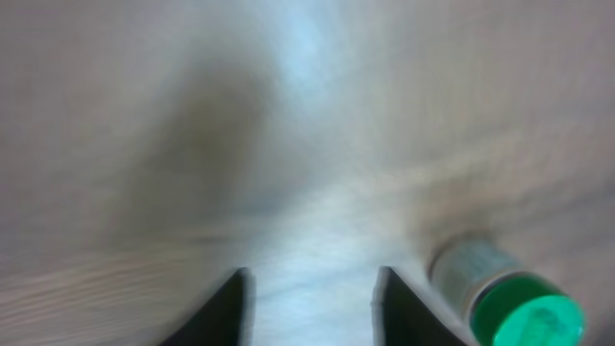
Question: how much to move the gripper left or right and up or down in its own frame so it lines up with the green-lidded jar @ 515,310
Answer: Right: 0.139 meters, down: 0.101 meters

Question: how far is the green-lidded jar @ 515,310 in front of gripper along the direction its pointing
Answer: 0.075 meters

